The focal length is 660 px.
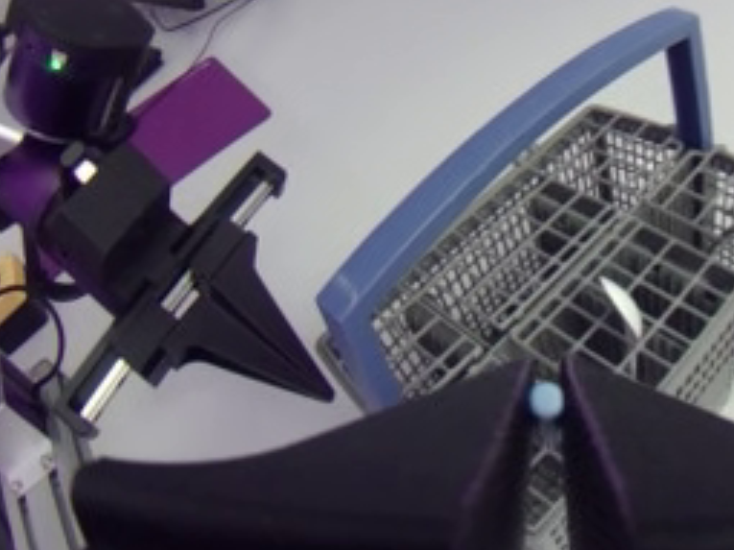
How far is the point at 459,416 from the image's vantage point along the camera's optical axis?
75 mm

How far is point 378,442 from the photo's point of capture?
6.6cm

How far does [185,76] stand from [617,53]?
0.766 metres

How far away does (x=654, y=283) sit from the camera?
0.279 meters

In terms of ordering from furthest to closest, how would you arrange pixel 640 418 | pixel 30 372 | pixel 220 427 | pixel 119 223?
pixel 30 372, pixel 220 427, pixel 119 223, pixel 640 418

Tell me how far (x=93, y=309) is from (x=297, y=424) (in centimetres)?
29.3

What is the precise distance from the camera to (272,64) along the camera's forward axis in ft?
2.660

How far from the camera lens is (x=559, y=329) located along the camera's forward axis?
0.929 ft

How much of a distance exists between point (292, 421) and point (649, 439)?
408 mm

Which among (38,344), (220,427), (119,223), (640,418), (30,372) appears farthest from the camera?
(38,344)

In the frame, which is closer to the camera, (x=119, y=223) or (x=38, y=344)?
(x=119, y=223)

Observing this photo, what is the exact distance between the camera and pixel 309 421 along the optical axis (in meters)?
0.447

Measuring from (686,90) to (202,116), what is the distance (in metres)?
0.625

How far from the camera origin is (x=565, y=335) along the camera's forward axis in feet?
0.906

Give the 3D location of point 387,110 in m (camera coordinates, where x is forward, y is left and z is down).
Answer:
(0.652, -0.017, -0.165)

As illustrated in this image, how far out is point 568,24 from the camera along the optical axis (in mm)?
646

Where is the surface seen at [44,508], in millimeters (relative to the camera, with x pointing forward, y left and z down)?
(430, 253, 175)

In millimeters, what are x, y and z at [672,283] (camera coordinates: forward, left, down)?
(275, -137, 6)

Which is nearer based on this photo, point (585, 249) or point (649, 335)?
point (649, 335)

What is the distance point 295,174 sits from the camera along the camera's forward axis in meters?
0.633

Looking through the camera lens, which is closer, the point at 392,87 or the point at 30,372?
the point at 30,372

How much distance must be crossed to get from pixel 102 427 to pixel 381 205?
0.311 meters

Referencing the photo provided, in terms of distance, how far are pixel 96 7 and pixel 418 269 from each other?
0.662 ft
